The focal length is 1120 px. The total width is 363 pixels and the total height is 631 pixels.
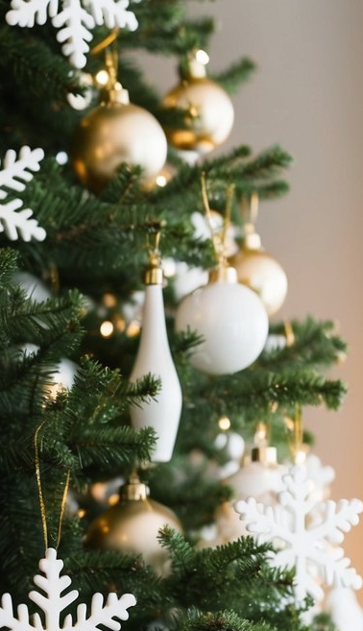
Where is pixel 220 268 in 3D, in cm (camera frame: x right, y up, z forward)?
(4, 5, 121)

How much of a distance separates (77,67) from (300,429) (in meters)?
0.50

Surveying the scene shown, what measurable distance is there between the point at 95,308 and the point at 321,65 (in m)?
0.66

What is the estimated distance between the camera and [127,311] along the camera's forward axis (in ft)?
4.61

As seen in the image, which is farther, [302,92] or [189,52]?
[302,92]

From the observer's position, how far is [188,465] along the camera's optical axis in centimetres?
149

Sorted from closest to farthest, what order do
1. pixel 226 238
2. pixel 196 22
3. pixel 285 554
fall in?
pixel 285 554, pixel 226 238, pixel 196 22

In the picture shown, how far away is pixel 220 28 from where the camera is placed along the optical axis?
1.80 m

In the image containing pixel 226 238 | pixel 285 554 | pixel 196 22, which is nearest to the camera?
pixel 285 554

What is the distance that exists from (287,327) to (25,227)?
515 millimetres

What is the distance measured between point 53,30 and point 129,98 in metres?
0.15

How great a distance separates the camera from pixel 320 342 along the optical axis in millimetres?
1371

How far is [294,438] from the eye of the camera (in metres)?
1.36

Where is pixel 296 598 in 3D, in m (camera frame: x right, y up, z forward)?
(0.12, -0.29, 1.14)

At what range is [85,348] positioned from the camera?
4.12ft

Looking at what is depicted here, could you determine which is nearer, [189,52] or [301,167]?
[189,52]

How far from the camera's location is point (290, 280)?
1730mm

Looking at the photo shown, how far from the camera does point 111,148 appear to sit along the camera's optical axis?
3.89 feet

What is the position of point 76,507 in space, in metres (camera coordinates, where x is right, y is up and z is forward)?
(-0.11, -0.21, 1.19)

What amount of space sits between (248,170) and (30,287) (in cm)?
31

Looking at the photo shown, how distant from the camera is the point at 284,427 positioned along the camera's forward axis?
1378 mm

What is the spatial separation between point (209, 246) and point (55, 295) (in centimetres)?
19

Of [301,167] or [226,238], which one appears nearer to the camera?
[226,238]
